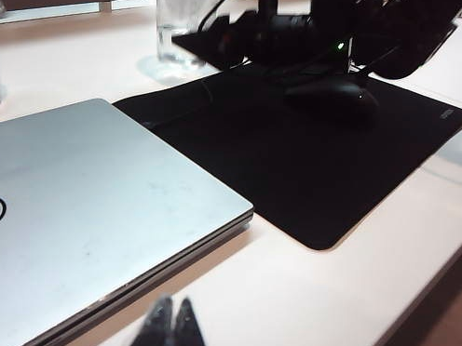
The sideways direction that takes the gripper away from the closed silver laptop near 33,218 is right.
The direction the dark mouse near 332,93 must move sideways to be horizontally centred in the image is left.
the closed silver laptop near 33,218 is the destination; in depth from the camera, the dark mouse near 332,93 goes closer
